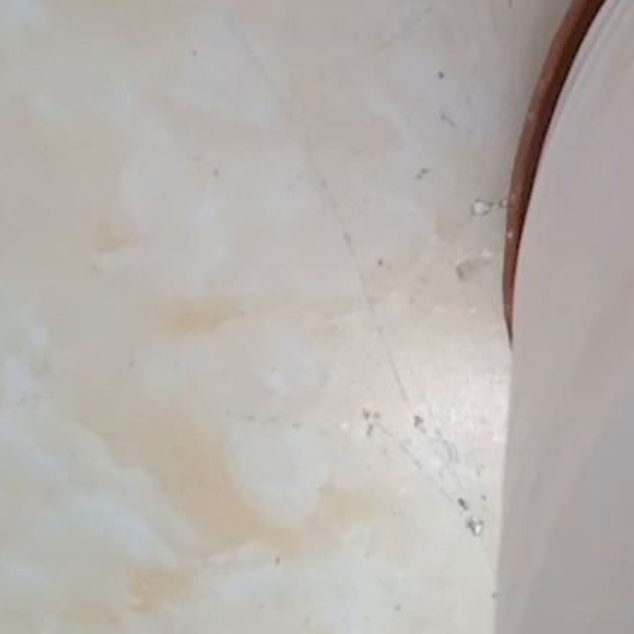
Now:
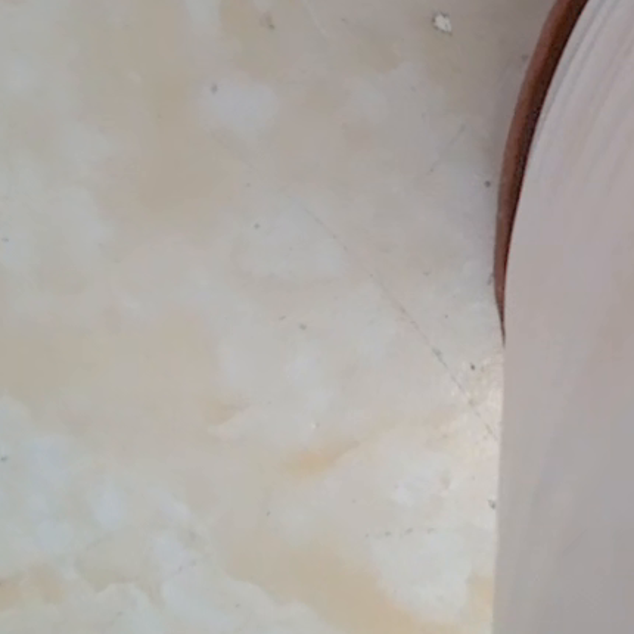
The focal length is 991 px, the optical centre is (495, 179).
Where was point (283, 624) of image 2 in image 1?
[116, 486]
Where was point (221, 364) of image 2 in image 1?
[120, 191]
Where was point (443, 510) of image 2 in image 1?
[310, 406]
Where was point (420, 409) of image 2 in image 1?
[313, 292]
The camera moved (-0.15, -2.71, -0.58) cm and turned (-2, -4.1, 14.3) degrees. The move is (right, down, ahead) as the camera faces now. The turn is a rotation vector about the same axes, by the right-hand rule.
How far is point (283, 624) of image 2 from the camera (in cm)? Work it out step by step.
Match in image 1: (116, 486)
Lens distortion: small, but non-square pixels can throw off triangulation
Estimated depth ≈ 25.7 cm
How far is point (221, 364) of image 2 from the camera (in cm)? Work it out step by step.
Match in image 1: (120, 191)
Lens distortion: small, but non-square pixels can throw off triangulation
Estimated depth ≈ 23.0 cm
